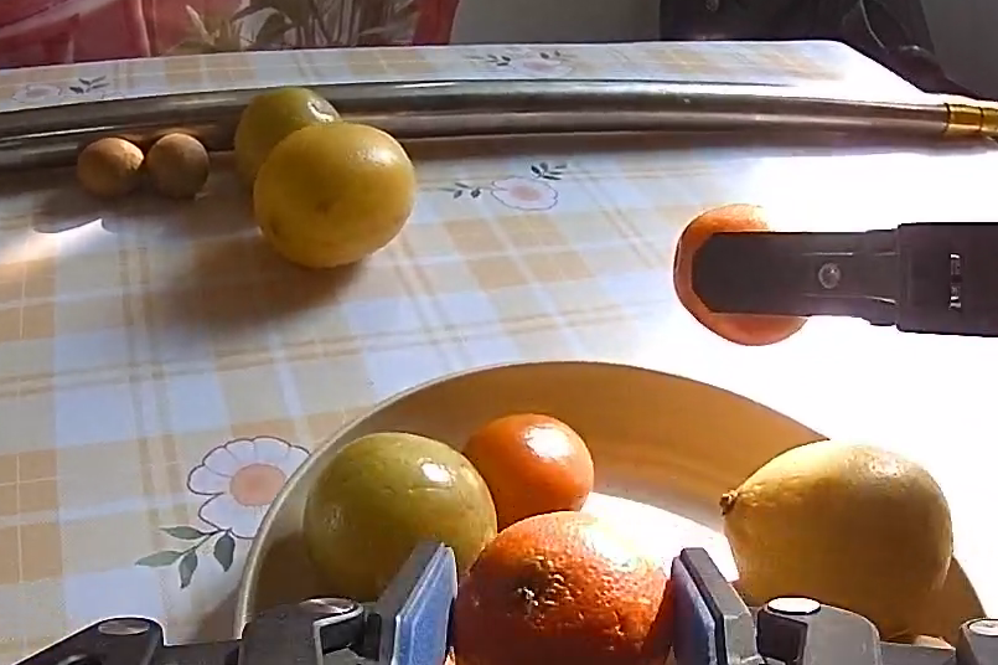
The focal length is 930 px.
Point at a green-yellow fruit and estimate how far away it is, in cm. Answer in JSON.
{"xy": [391, 493], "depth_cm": 20.4}
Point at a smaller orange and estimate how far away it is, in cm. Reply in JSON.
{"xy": [536, 465], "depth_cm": 24.0}
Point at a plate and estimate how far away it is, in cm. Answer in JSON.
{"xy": [673, 443], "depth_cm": 29.1}
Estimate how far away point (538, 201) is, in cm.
42.0
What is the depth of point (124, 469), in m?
0.252
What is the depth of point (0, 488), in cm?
23.4
